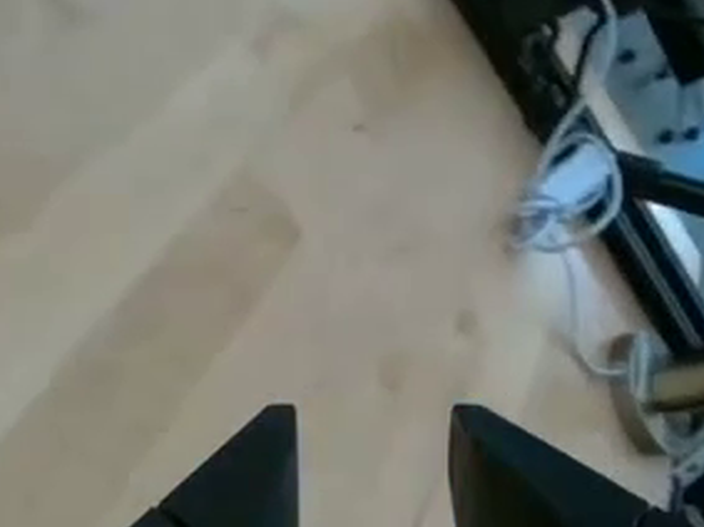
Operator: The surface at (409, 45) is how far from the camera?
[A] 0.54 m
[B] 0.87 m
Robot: A
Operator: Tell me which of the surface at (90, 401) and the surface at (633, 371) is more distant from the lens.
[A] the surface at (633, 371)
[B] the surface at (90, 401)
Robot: A
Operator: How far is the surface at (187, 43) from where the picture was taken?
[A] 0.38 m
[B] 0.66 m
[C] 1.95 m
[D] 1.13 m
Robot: A
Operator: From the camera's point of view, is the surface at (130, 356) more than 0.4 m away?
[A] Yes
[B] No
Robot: B
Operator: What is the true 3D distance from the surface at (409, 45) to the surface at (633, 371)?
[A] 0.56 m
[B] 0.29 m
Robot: B
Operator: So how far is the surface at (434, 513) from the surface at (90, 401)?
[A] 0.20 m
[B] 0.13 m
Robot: A
